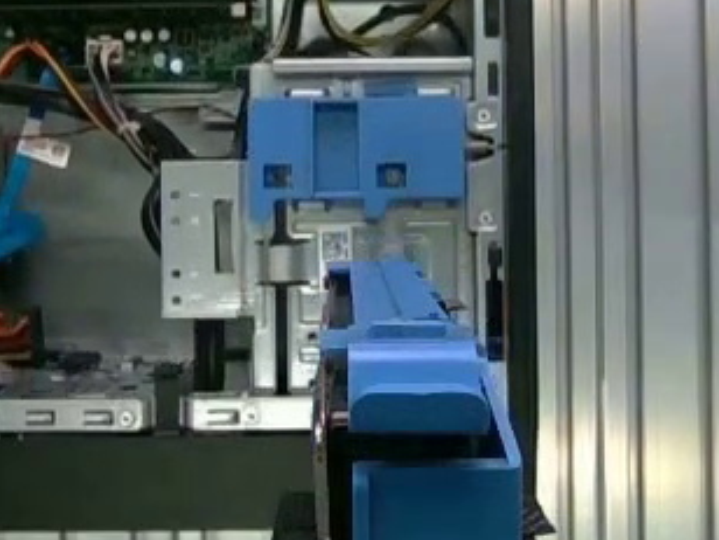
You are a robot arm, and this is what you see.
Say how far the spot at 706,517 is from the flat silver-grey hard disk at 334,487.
48.2 centimeters
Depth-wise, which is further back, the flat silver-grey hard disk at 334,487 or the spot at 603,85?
The spot at 603,85
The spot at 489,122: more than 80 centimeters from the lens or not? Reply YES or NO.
NO
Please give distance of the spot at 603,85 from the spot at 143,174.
26.4 centimeters
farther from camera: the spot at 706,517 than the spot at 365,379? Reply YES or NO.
YES
